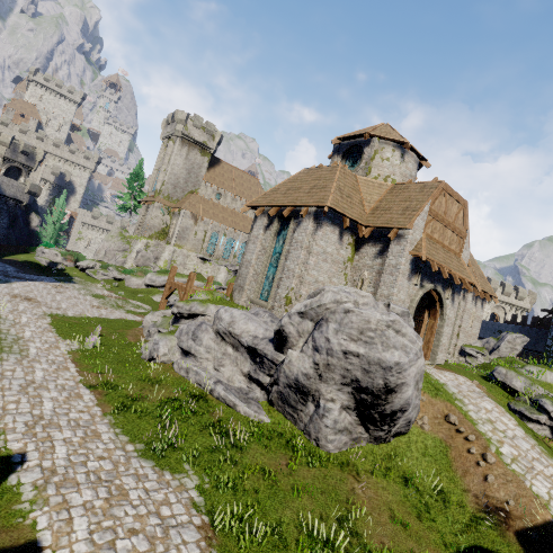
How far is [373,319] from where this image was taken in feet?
37.9

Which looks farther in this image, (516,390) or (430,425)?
(516,390)

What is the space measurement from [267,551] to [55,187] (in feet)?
271

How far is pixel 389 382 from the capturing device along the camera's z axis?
459 inches

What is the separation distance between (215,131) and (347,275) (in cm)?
4683

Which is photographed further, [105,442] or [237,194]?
[237,194]

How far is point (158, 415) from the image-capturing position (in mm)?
12834

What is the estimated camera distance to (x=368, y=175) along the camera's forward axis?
2091cm

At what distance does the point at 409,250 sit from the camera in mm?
16922

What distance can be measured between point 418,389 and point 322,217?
877 centimetres

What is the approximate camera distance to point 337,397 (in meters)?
12.6

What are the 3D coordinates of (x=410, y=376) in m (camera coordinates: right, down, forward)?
(4.28, 3.16, 11.69)

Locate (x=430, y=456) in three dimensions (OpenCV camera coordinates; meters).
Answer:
(5.22, 6.04, 12.56)

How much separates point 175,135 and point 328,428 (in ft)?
172

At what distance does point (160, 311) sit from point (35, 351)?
904cm

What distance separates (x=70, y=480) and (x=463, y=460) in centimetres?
1152

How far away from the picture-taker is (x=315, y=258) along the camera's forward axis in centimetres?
1748

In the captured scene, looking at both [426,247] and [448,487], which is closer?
[448,487]

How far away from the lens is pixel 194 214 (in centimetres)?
5466

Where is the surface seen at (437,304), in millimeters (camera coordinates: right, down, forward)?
(8688, 1460, 19510)

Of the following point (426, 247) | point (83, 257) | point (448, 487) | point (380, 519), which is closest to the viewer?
point (380, 519)

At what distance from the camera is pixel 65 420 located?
1128cm

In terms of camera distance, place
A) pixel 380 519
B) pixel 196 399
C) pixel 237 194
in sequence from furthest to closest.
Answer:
pixel 237 194 > pixel 196 399 > pixel 380 519
